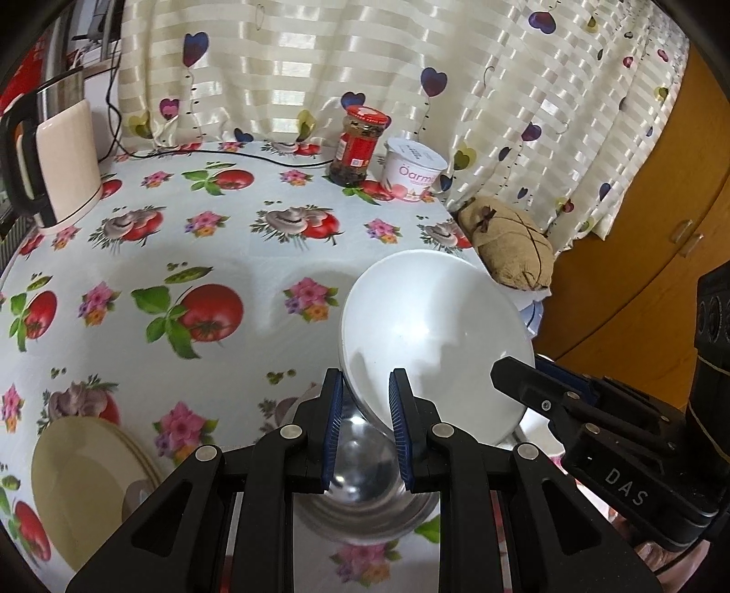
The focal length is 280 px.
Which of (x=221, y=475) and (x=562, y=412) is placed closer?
(x=221, y=475)

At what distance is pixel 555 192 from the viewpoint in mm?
675

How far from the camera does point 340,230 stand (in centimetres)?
36.6

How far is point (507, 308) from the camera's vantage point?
158 millimetres

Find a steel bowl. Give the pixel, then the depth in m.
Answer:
(365,484), 0.194 m

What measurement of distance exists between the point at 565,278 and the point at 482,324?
925mm

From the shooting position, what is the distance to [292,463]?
68mm

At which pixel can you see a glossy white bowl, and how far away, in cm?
(434, 347), 17.2 cm

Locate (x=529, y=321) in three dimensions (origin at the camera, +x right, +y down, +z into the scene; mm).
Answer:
(459, 42, 674)

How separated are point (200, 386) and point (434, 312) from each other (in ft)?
0.63

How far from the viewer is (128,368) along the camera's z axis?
181 millimetres

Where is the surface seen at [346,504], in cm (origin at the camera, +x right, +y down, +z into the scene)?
(-1.3, 15.5, 18.0)

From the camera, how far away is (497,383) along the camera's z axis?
0.443ft

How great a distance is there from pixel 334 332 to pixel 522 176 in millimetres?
756

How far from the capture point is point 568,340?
2.673 feet

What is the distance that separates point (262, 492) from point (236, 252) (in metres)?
0.29

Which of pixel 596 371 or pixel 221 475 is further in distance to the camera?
pixel 596 371

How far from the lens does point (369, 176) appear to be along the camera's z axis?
49.3cm

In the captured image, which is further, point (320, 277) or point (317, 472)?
point (320, 277)
